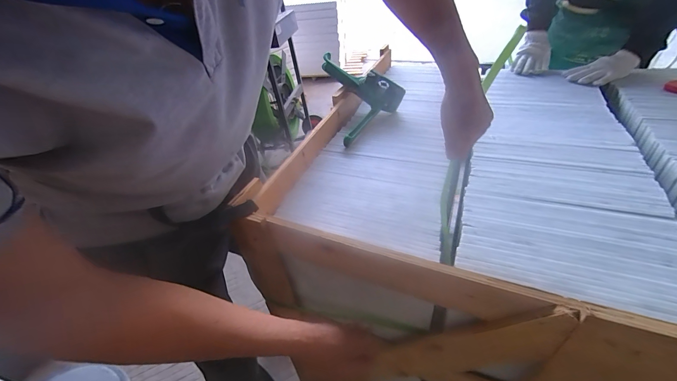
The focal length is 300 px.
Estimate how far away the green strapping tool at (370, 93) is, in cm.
83.2
